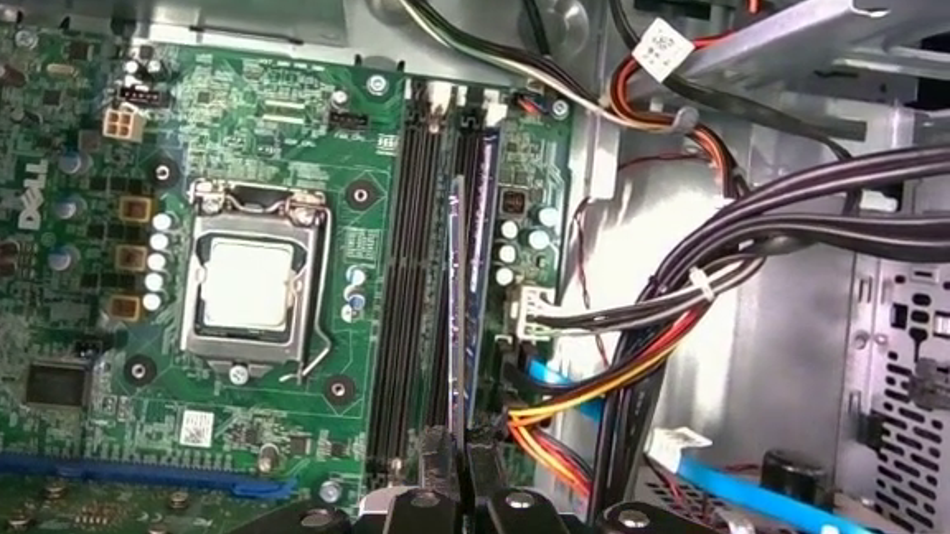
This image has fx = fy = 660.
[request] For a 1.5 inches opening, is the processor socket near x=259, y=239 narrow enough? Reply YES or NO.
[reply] NO
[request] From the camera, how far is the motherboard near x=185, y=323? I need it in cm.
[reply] 24.1 centimetres
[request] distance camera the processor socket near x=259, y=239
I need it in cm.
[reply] 24.4 centimetres
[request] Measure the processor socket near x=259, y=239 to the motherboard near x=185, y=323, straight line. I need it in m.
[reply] 0.041 metres
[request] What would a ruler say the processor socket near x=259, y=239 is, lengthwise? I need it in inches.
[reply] 2.7 inches
